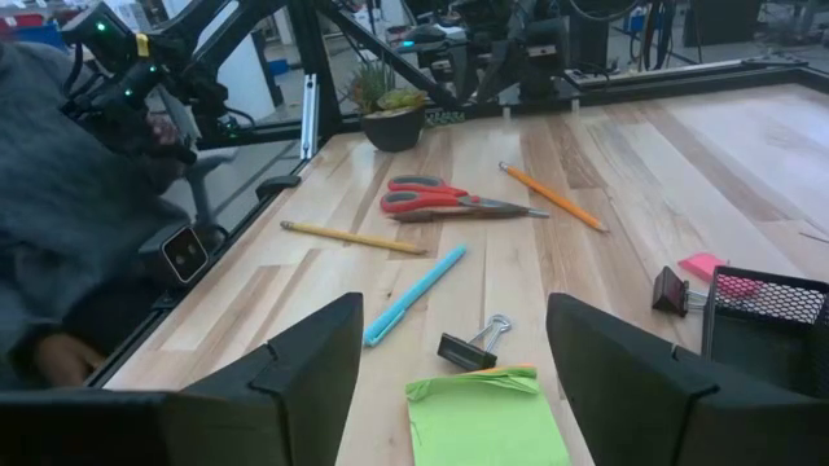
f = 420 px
If the binder clip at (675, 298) were pushed a little toward the left edge of the frame, would it get farther from the centre?
Answer:
no
Where would you grab the binder clip, its right or left side, to pull it out toward the nearest side edge of the image?
Answer:
right
If a grayscale depth render shows close things white and distant things black, which would be whiter, the pink eraser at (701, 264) or the scissors?
Answer:
the pink eraser
In a pixel editor, which arrow, left or right, would you hold to drag a marker placed on the pink eraser over to the scissors?
Answer:
left
A scan reads the image's pixels row by row starting from the bottom. Which does it reach first, the binder clip or the scissors?
Answer:
the binder clip
If the arm is centered on the scissors and needs to be centered on the pink eraser, does it move left or right in the camera view?
Answer:
right
